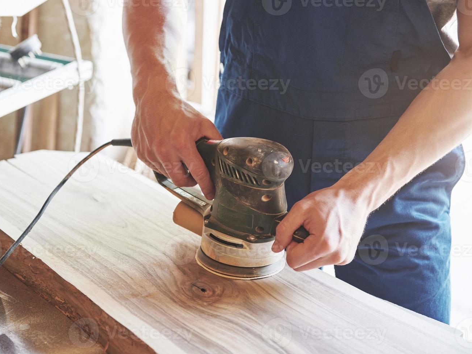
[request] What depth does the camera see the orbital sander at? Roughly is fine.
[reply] 115 cm
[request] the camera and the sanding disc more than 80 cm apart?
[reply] yep
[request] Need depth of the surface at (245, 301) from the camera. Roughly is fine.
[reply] 115 cm
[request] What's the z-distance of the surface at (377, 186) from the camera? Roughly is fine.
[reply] 111 cm
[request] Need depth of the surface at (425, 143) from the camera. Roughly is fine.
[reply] 113 cm
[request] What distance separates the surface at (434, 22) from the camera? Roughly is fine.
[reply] 122 cm
